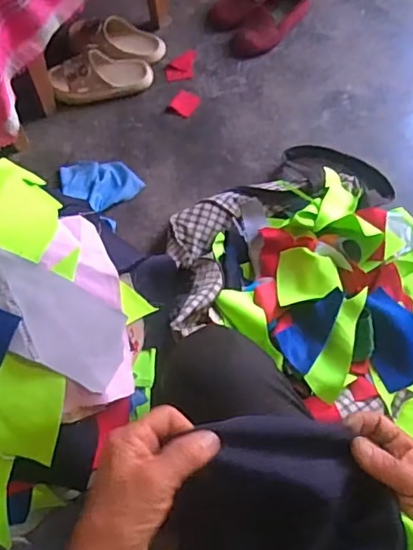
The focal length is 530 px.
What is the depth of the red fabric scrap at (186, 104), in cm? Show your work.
Edge pixels: (173, 97), (196, 109)
True size across the view: about 5.5 cm
Size in the image = sqrt((196 - 173)^2 + (109 - 97)^2) = 26 px
Depth = focal length * true size / size in the image = 530 * 5.5 / 26 = 112.1 cm
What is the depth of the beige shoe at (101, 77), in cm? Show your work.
Edge pixels: (50, 84), (149, 65)
True size across the view: about 20.6 cm
Size in the image = sqrt((149 - 50)^2 + (84 - 65)^2) = 101 px
Depth = focal length * true size / size in the image = 530 * 20.6 / 101 = 108.1 cm
